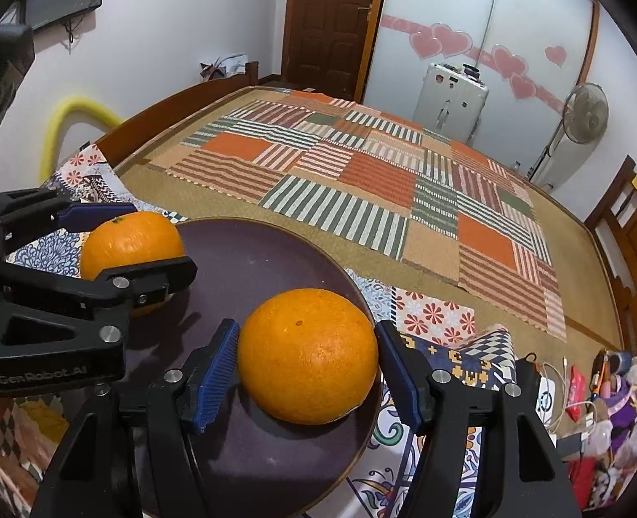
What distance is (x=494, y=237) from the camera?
546 mm

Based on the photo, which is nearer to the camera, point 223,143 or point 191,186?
point 191,186

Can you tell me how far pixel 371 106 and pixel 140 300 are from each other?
197.4 cm

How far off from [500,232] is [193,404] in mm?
733

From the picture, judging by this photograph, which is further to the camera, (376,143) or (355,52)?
(355,52)

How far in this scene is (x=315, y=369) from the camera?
3.47 inches

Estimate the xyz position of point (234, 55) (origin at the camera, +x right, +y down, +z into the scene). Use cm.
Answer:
(-55.7, -141.8, 132.7)

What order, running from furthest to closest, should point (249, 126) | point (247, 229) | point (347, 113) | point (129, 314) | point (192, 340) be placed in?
point (347, 113), point (249, 126), point (247, 229), point (192, 340), point (129, 314)

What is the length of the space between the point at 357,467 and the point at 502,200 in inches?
34.05

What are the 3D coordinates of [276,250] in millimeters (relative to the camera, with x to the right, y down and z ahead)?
(-28, -6, 173)

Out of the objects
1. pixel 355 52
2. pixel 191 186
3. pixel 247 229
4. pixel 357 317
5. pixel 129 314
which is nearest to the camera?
pixel 129 314

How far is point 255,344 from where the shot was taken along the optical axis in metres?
0.098

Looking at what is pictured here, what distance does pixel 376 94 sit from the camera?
155.9 cm

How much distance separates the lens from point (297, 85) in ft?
7.183

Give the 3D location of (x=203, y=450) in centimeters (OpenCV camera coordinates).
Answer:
(-5.7, 9.8, 9.6)

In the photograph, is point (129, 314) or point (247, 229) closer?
point (129, 314)

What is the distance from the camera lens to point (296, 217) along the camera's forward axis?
48.4 centimetres

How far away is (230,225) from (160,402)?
0.455 feet

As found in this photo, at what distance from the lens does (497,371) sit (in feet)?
0.496

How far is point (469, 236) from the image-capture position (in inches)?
20.80

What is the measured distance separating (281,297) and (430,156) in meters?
0.819

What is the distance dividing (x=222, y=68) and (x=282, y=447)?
1.833m

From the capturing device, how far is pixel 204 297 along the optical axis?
0.500 feet
